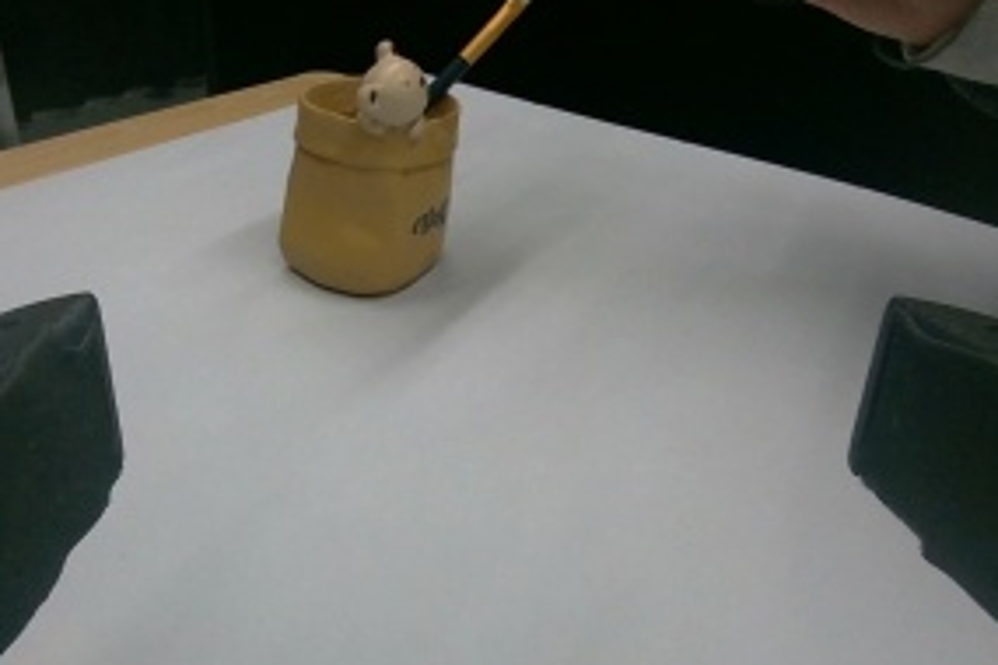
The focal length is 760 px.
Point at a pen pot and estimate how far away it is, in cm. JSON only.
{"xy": [365, 204], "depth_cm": 32.2}
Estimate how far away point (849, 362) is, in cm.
34.1
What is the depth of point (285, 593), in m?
0.208
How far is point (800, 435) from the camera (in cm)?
29.0
